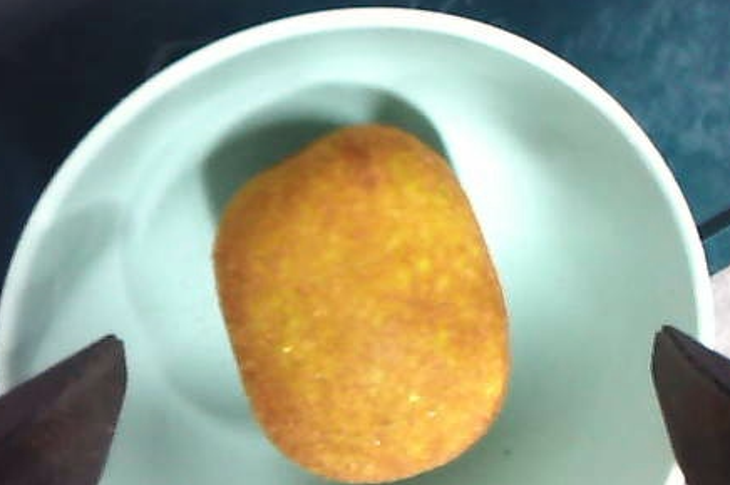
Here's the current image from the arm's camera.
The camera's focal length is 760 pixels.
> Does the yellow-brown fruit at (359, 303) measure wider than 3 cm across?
Yep.
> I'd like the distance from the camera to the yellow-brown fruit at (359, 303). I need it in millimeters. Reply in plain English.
The range from the camera to the yellow-brown fruit at (359, 303) is 141 mm.
